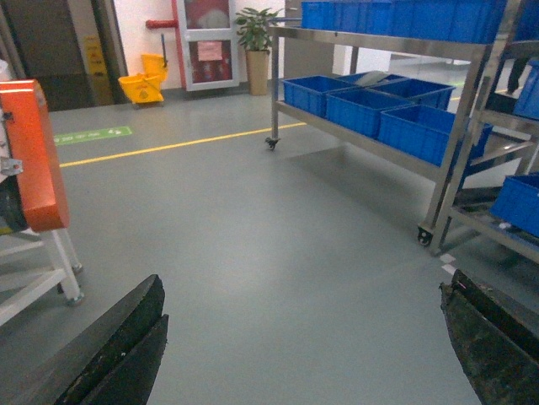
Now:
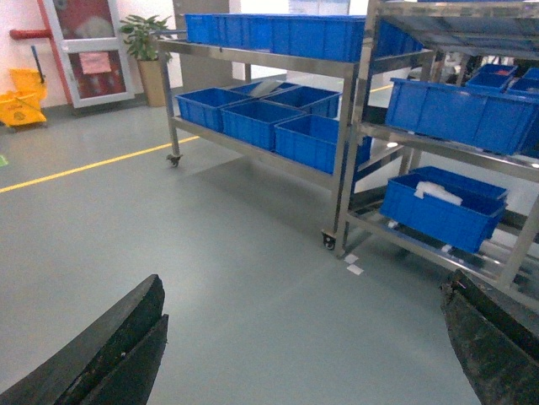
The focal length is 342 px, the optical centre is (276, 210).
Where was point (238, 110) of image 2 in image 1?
[343, 97]
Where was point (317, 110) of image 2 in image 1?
[426, 102]
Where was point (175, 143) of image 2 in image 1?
[275, 127]
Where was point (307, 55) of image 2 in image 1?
[430, 37]
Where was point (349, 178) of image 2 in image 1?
[459, 170]
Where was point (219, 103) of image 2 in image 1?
[324, 89]
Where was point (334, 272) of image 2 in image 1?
[426, 268]
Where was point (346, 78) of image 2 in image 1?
[473, 62]
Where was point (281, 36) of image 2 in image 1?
[403, 19]
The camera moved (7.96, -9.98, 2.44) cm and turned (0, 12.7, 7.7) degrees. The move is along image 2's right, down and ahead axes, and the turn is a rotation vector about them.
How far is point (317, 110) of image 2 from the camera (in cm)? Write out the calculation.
In image 1: (426, 102)
Lens distortion: small
Corrected for the turn = (426, 102) rotated by (0, -12.7, -7.7) degrees = (328, 96)
Disparity in y = 96 - 110 = -14 px
Pixels from centre = 96 - 210 = -114 px
Depth = (focal length * move down - pixels from centre * move ahead) / disparity = (342 * (-9.98) - (-114) * 2.44) / (-14) = (-3413.16 - (-278.16)) / (-14) = -3135 / (-14) = 223.9 cm
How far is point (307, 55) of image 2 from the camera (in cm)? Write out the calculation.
In image 1: (430, 37)
Lens distortion: small
Corrected for the turn = (430, 37) rotated by (0, -12.7, -7.7) degrees = (324, 35)
Disparity in y = 35 - 55 = -20 px
Pixels from centre = 35 - 210 = -175 px
Depth = (focal length * move down - pixels from centre * move ahead) / disparity = (342 * (-9.98) - (-175) * 2.44) / (-20) = (-3413.16 - (-427)) / (-20) = -2986.16 / (-20) = 149.3 cm
